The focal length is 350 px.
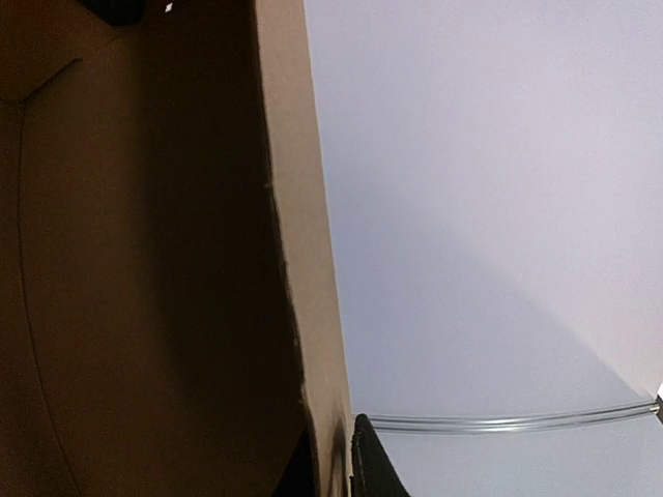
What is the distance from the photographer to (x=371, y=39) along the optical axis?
0.570 meters

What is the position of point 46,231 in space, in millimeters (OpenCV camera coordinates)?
(-165, -9, 157)

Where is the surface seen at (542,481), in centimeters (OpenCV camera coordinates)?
(44.8, 50.4, 54.7)

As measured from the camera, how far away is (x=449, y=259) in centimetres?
66.1

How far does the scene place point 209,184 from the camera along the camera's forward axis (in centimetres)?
13.3

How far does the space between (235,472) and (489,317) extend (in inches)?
25.59

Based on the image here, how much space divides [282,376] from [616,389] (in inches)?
37.93

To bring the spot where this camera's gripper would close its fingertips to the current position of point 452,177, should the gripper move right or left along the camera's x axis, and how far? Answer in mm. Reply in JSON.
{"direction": "right", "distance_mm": 217}

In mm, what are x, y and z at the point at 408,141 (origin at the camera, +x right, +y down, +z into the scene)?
(137, -192, 613)

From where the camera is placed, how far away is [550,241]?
604 millimetres

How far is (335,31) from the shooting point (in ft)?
1.896

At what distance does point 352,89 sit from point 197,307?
568 millimetres

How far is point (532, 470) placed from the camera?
1.919ft

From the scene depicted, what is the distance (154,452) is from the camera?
0.156 meters

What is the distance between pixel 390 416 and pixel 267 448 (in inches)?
30.08

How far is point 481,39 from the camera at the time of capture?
1.725 feet

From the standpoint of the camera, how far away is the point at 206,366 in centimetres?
14.3

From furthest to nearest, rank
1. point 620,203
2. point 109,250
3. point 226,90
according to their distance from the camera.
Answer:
point 620,203, point 109,250, point 226,90

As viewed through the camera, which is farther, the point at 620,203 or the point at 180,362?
the point at 620,203

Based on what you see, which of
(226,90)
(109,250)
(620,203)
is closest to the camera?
(226,90)

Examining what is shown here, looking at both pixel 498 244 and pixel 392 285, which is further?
pixel 392 285

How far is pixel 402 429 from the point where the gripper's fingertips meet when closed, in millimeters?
804

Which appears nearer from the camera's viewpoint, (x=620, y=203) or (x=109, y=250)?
(x=109, y=250)

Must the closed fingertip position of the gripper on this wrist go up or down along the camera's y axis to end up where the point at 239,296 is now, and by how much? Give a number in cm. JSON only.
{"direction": "up", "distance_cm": 3.3}

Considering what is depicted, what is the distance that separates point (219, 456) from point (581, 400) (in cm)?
91.4

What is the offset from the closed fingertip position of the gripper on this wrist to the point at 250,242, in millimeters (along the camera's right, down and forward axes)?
(-33, -54, 38)

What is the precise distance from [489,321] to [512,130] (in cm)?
38.4
